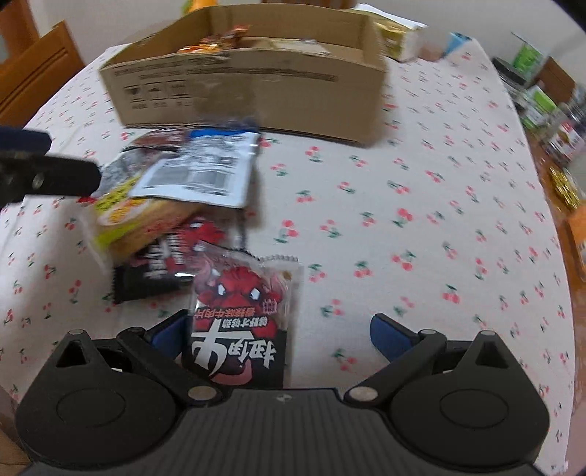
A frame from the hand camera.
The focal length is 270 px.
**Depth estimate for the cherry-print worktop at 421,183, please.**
It's roughly 8.0 inches from the lens.

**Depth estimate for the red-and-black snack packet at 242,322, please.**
It's roughly 4.7 inches from the lens.

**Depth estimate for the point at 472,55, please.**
It's roughly 10.8 inches from the lens.

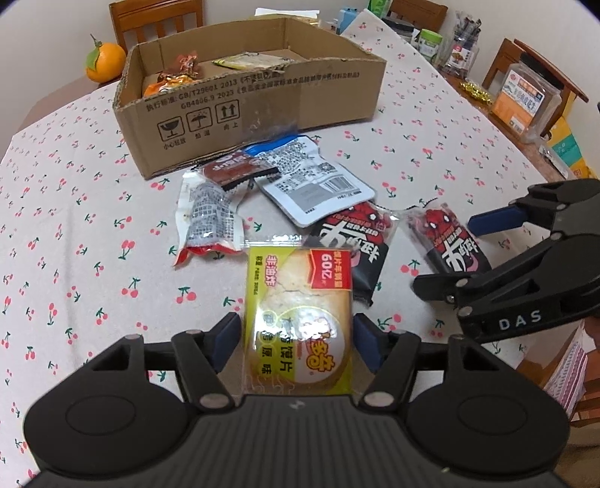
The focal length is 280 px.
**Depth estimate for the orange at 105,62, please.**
It's roughly 12.3 inches from the lens.

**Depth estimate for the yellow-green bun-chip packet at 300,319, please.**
It's roughly 5.3 inches from the lens.

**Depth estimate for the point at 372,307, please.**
It's roughly 6.9 inches from the lens.

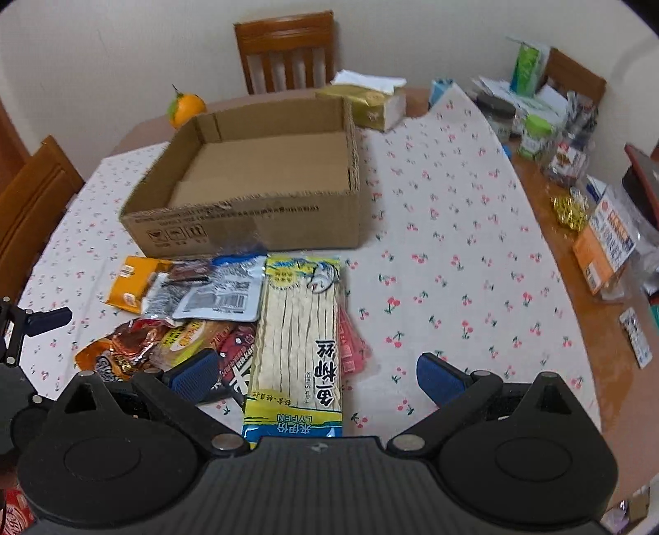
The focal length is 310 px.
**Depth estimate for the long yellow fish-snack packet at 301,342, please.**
It's roughly 9.0 inches from the lens.

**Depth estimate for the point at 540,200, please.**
It's roughly 13.9 inches from the lens.

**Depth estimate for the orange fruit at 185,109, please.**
It's roughly 19.2 inches from the lens.

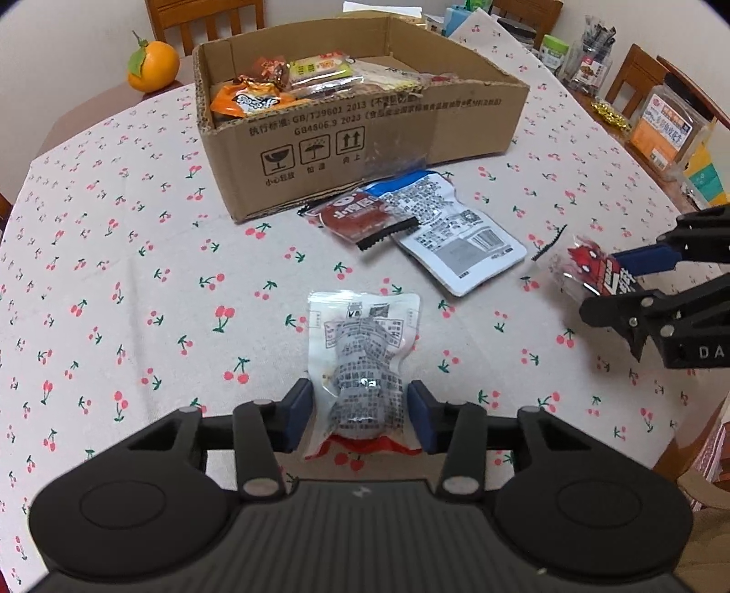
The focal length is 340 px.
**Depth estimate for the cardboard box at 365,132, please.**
It's roughly 7.9 inches from the lens.

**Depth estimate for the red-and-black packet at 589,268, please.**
It's roughly 6.5 inches from the lens.

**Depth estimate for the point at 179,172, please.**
It's roughly 9.9 inches from the lens.

